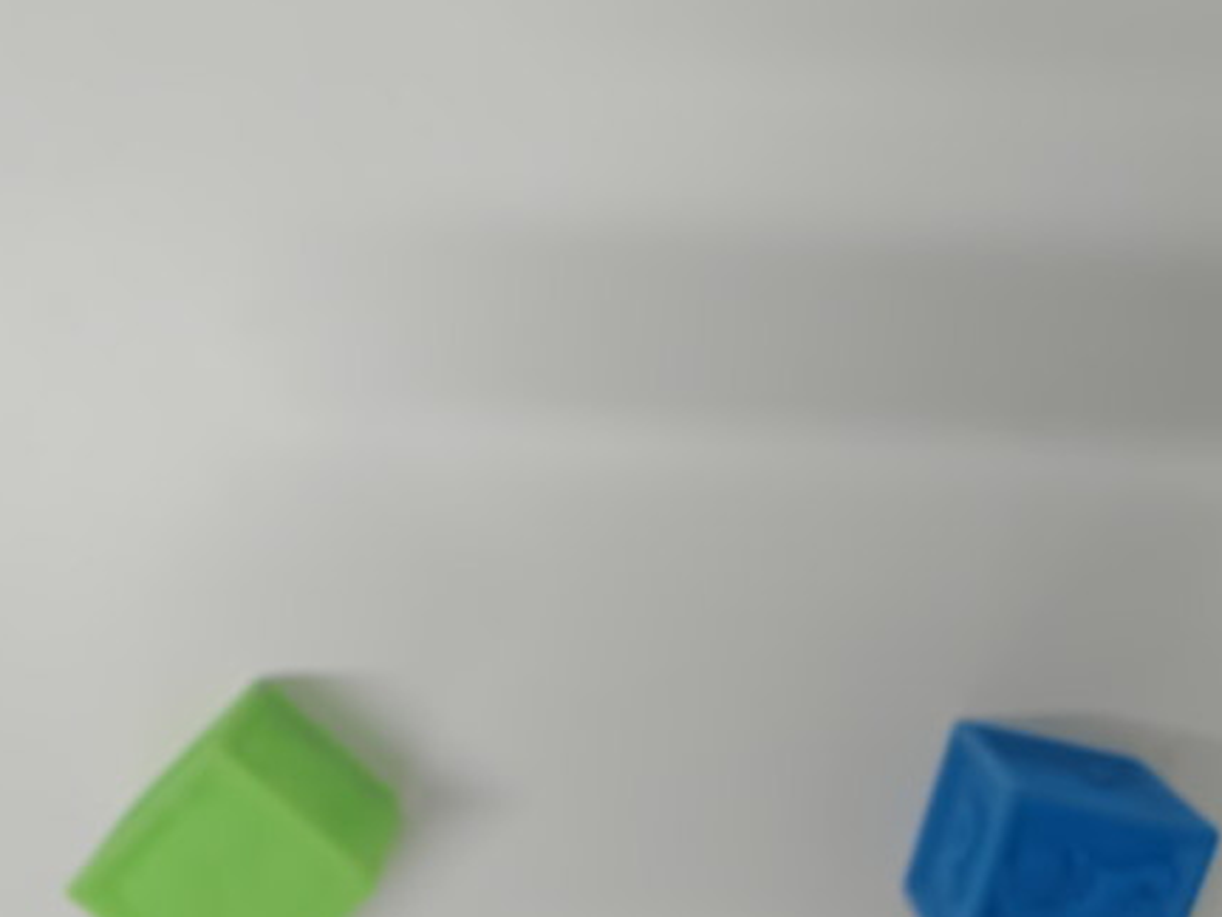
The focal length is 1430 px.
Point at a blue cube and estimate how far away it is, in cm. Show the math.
Pixel: (1056, 878)
Edge pixels: (920, 837), (1196, 901)
Size in the image = √((1196 − 920)² + (901 − 837)²) = 283 px
Real size ≈ 7.3 cm
Distance from the camera = focal length × real size / size in the image = 1430 × 7.3 / 283 = 36.9 cm
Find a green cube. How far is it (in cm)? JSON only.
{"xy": [258, 844], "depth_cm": 35.5}
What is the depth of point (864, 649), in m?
0.397
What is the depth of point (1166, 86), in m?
0.361
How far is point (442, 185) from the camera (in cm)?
36.5
